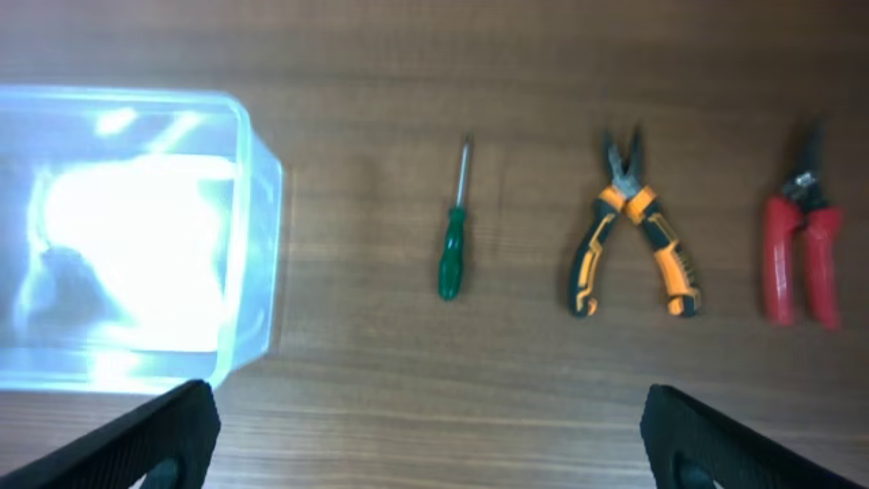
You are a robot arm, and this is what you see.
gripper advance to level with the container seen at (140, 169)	0.292 m
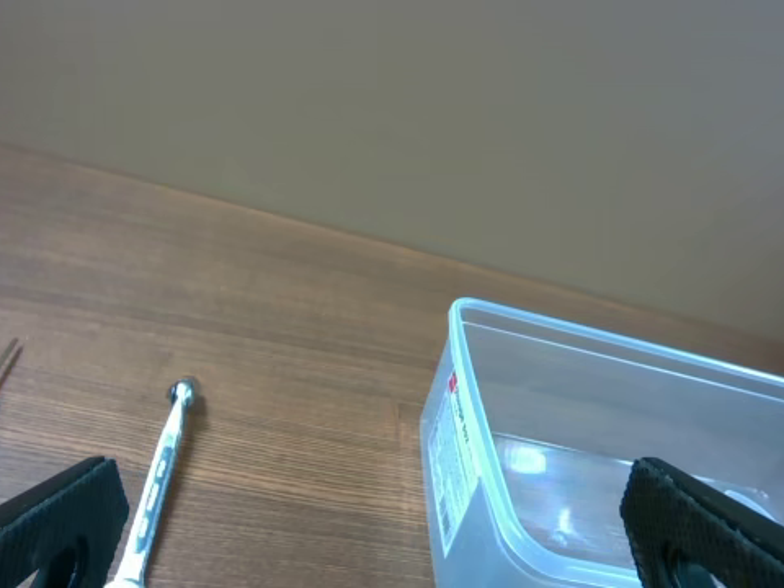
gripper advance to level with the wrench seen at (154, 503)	0.113 m
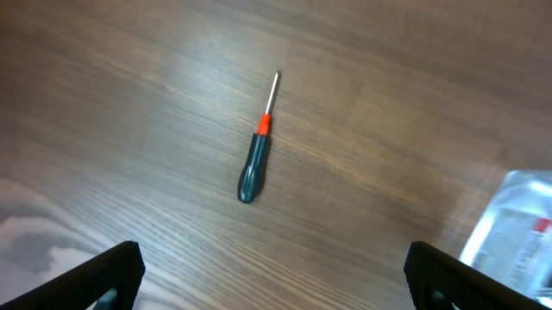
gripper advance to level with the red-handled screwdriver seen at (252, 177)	0.189 m
